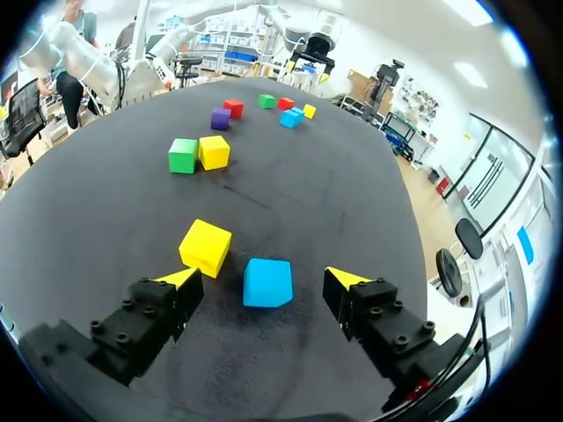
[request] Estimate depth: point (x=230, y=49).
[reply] Point (x=230, y=49) sits 135.1in from the camera.
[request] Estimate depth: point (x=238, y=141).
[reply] Point (x=238, y=141) sits 11.0in from the camera.
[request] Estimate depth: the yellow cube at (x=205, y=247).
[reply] The yellow cube at (x=205, y=247) sits 4.8in from the camera.
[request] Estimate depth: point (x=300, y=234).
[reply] Point (x=300, y=234) sits 7.5in from the camera.
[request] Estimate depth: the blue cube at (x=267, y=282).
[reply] The blue cube at (x=267, y=282) sits 4.6in from the camera.
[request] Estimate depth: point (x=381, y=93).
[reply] Point (x=381, y=93) sits 72.4in from the camera.
